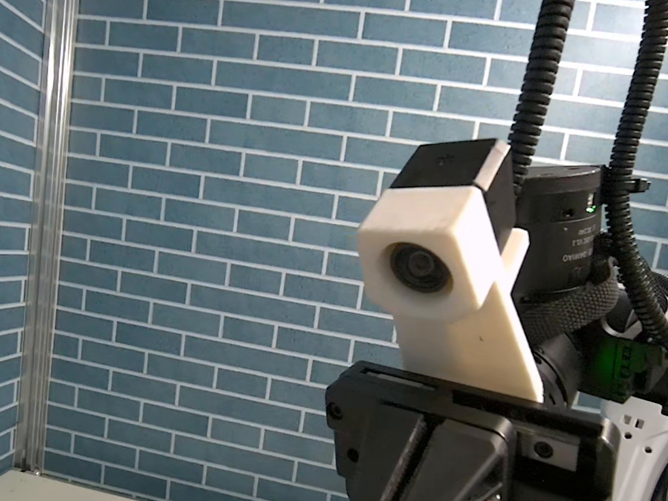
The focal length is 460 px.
**Give me the difference in range between the surface at (x=561, y=148) and the surface at (x=598, y=203), the first being farther. Answer in centimeters. Reply in plain English.**
From the viewpoint, the surface at (x=561, y=148) is farther than the surface at (x=598, y=203) by approximately 50.4 centimeters.

**Tell me the distance from the camera to the surface at (x=618, y=15). Answer in centimeters. Reply in plain English.**
The surface at (x=618, y=15) is at a depth of 69.2 centimeters.

**Is the surface at (x=419, y=128) less than 50 centimeters out from the lens? (Y/N)**
N

**What's the 3D distance the surface at (x=618, y=15) to the surface at (x=131, y=308), in centimeters? Reply in plain English.**
Straight-line distance, the surface at (x=618, y=15) to the surface at (x=131, y=308): 83.5 centimeters.

**nearer the camera? the surface at (x=370, y=425) or the surface at (x=131, y=308)
Reply in plain English.**
Between the surface at (x=131, y=308) and the surface at (x=370, y=425), the nearer to the camera turns out to be the surface at (x=370, y=425).

**Depth of the surface at (x=236, y=363) from the viewer, in centimeters? Reply in plain English.**
Measured from the camera, the surface at (x=236, y=363) is 73.9 centimeters away.

